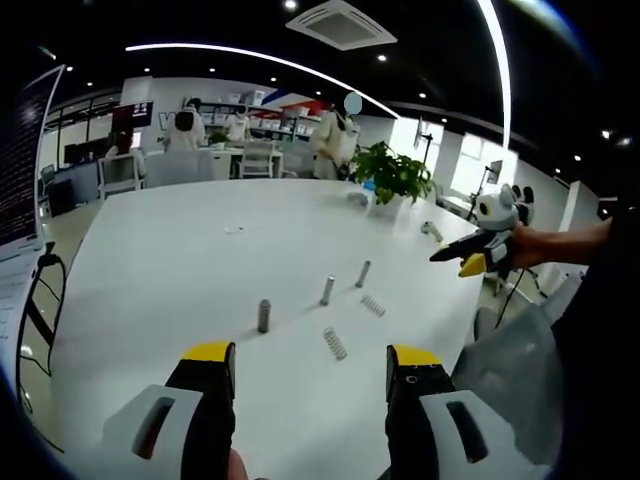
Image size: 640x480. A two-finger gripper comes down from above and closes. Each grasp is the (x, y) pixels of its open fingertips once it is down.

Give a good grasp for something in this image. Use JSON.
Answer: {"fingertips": [[253, 315], [273, 322]]}

